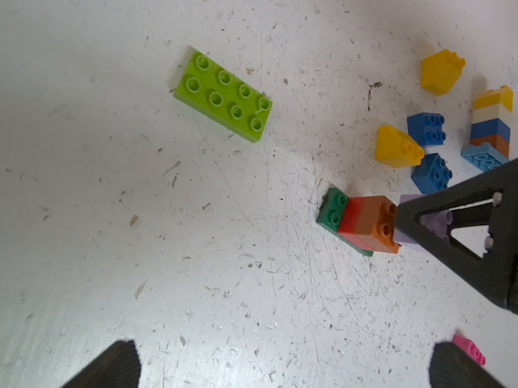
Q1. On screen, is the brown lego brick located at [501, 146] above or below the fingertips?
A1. Above.

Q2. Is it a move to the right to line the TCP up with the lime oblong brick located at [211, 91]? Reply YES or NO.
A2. NO.

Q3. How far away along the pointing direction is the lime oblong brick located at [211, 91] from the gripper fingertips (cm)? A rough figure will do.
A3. 15 centimeters.

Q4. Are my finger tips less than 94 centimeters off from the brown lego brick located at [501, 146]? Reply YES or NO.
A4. YES.

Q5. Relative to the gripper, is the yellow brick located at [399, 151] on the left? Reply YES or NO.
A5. NO.

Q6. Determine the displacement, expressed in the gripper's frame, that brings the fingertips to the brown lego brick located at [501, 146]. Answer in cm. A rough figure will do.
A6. Right 26 centimeters, then down 3 centimeters, then forward 28 centimeters.

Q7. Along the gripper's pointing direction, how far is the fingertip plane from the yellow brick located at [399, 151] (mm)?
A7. 200 millimeters.

